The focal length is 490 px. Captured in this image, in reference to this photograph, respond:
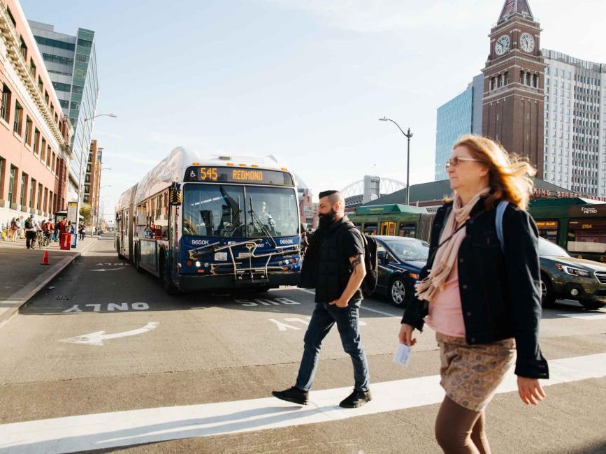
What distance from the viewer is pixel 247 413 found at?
4.10 metres

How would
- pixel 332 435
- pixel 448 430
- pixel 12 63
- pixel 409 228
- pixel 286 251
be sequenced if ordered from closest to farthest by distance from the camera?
pixel 448 430
pixel 332 435
pixel 286 251
pixel 409 228
pixel 12 63

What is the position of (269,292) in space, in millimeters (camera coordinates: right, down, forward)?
(-863, 1677, 12600)

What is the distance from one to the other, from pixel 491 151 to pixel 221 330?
6.10 metres

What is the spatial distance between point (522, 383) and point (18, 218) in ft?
114

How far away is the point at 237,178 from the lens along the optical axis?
1048cm

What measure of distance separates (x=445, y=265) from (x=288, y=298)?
9282 mm

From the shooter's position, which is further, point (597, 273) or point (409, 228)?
point (409, 228)

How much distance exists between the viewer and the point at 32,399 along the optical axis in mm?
4367

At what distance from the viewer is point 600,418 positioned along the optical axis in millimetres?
4241

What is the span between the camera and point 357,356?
4174 millimetres

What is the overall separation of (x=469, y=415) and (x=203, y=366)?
12.8ft

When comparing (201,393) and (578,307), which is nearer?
(201,393)

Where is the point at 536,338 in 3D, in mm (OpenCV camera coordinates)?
(987, 471, 2090)

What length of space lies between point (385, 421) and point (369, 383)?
62 cm

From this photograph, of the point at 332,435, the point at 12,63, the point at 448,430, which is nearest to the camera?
the point at 448,430

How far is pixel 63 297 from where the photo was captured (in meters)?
11.0

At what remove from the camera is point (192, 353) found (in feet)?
20.3

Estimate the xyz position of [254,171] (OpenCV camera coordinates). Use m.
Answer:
(-1.05, -1.21, 10.68)

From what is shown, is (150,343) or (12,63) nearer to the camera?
(150,343)

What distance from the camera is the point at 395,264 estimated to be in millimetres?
11213

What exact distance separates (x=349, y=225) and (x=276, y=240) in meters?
6.19

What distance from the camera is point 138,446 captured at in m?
3.44
